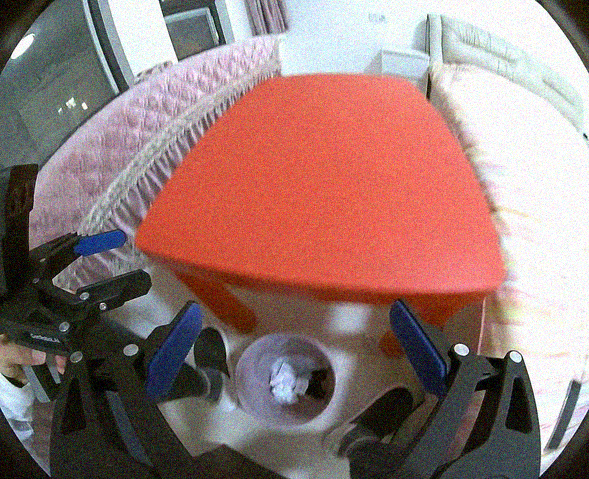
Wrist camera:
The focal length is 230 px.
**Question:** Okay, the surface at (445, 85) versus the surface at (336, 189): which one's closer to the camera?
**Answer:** It's the surface at (336, 189).

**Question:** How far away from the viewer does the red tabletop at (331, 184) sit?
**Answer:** That's 11.3 inches.

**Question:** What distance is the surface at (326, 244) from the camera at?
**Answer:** Close to 9.4 inches.

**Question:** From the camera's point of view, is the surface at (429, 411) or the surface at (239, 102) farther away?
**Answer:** The surface at (239, 102) is the farther one.

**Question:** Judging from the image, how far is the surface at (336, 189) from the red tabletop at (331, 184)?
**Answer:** My estimate is 0.4 inches.

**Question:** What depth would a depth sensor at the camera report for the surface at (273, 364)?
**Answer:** 21.7 inches or so.

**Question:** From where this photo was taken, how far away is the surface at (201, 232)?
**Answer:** 10.8 inches or so.

